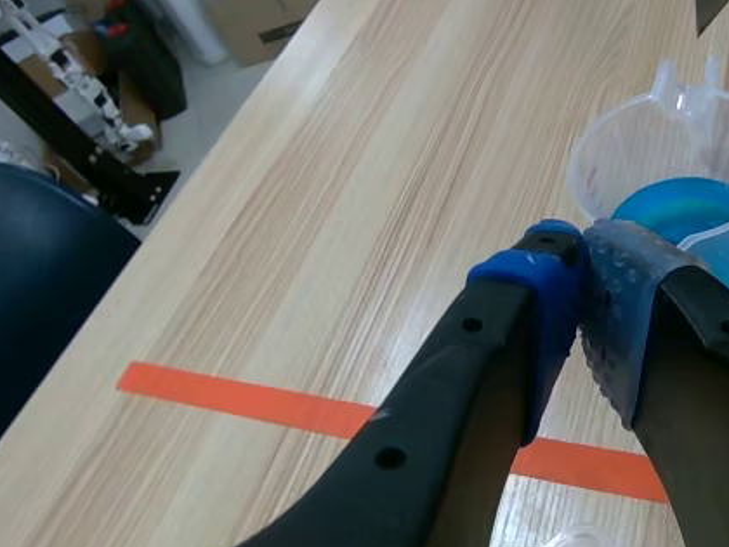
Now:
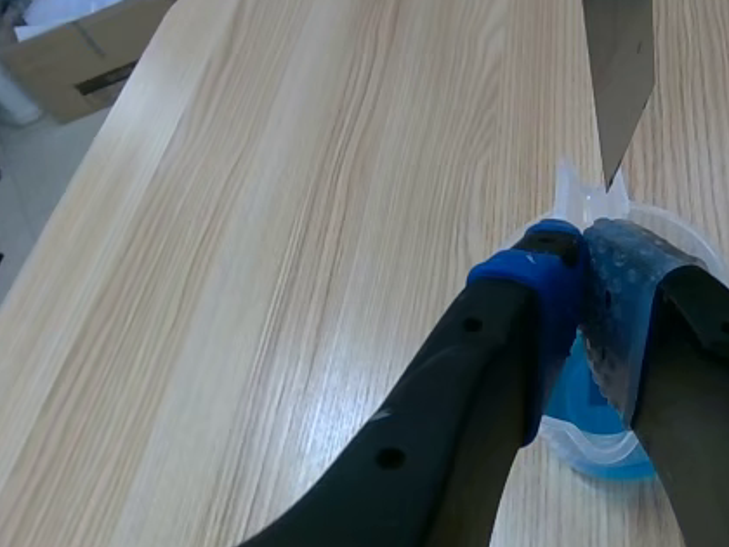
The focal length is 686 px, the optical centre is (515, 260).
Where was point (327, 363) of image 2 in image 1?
[449, 222]
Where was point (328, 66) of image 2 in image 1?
[485, 1]
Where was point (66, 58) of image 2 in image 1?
[255, 8]
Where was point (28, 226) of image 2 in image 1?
[203, 151]
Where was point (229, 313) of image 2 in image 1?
[377, 179]
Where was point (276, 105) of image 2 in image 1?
[437, 28]
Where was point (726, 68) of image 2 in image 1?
out of view
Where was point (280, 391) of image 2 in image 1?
[409, 239]
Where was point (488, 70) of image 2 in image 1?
[622, 12]
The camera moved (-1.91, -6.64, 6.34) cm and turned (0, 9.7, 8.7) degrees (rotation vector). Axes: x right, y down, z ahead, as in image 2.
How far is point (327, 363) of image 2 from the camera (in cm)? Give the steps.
Match in image 1: (449, 222)
Lens distortion: small
Corrected for the turn = (449, 222) rotated by (0, -9.7, -8.7) degrees = (324, 241)
Disparity in y = 241 - 363 = -122 px
Pixels from centre = 241 - 260 = -19 px
Depth = (focal length * move down - pixels from centre * move ahead) / disparity = (686 * (-6.64) - (-19) * 6.34) / (-122) = (-4555.04 - (-120.46)) / (-122) = -4434.58 / (-122) = 36.3 cm
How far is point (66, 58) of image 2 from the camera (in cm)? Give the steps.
Match in image 1: (255, 8)
Lens distortion: small
Corrected for the turn = (255, 8) rotated by (0, -9.7, -8.7) degrees = (72, 41)
Disparity in y = 41 - 58 = -17 px
Pixels from centre = 41 - 260 = -219 px
Depth = (focal length * move down - pixels from centre * move ahead) / disparity = (686 * (-6.64) - (-219) * 6.34) / (-17) = (-4555.04 - (-1388.46)) / (-17) = -3166.58 / (-17) = 186.3 cm
